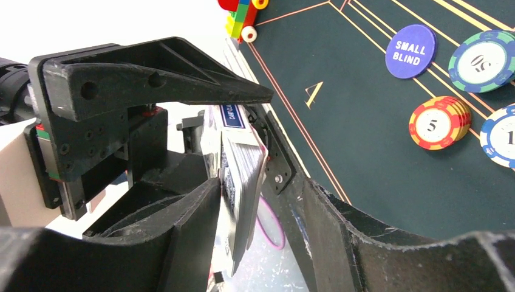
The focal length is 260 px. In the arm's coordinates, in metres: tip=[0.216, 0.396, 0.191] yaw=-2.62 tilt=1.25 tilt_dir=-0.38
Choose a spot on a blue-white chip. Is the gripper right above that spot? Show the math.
Blue-white chip: at (498, 129)
Where the gripper would land: (435, 181)
Offset right in the picture: about 0.054 m
Offset up in the picture: about 0.040 m
Picture right, in the arm's axes = (cos(yaw), sin(yaw)) = (cos(-2.62), sin(-2.62)) = (-0.867, -0.498)
Picture up, in the arm's axes = (-sin(yaw), cos(yaw)) = (0.498, -0.867)
Move = offset right * picture right + offset up * picture up = 0.054 * (-0.867, -0.498) + 0.040 * (0.498, -0.867) = (-0.027, -0.062) m
Goal = tip + move = (0.216, 0.396) + (-0.027, -0.062) = (0.189, 0.334) m
Distance to move = sqrt((-0.027)^2 + (-0.062)^2) = 0.068 m
Lined up (within 0.02 m)? 0.068 >= 0.02, so no
